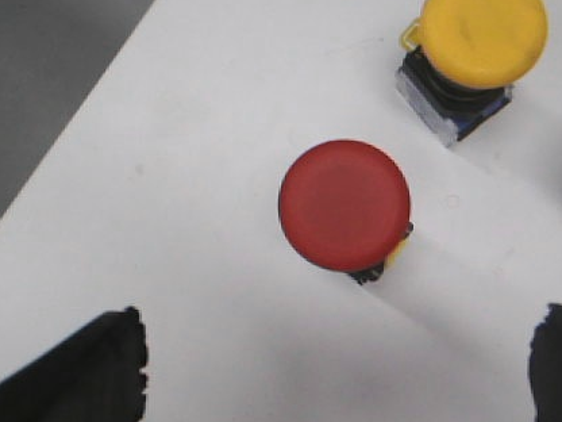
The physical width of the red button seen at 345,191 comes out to 1.5 inches.
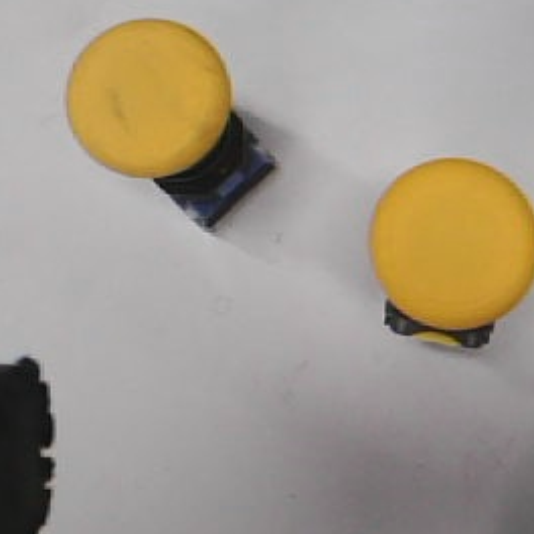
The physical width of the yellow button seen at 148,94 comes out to 1.5 inches.
